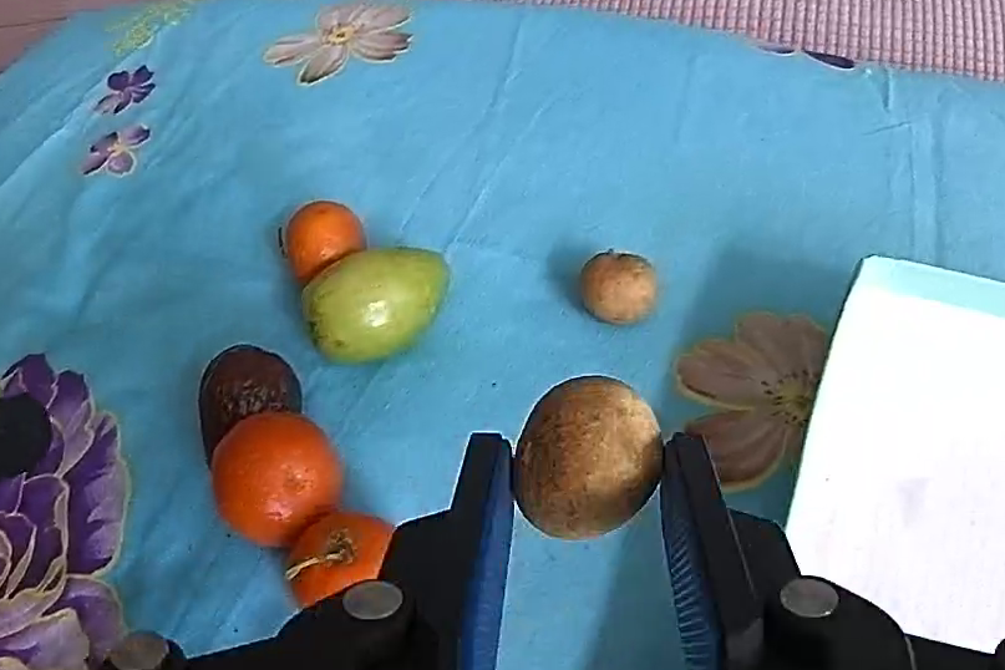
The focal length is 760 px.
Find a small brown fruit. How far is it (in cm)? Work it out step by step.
Pixel: (617, 285)
Endpoints: (577, 288), (659, 288)
Apparent span = 659 - 577 = 82 px
True span ~ 2.7 cm
Distance = focal length * true span / apparent span = 760 * 2.7 / 82 = 25.0 cm
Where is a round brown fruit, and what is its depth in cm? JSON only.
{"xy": [589, 457], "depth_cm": 11.0}
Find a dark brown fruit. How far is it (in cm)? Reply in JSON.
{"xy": [247, 385], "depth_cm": 21.6}
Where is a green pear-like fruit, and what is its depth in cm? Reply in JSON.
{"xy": [374, 304], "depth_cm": 23.9}
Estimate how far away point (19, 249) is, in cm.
29.6
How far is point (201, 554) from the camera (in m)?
0.20
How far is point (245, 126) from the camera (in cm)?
34.8
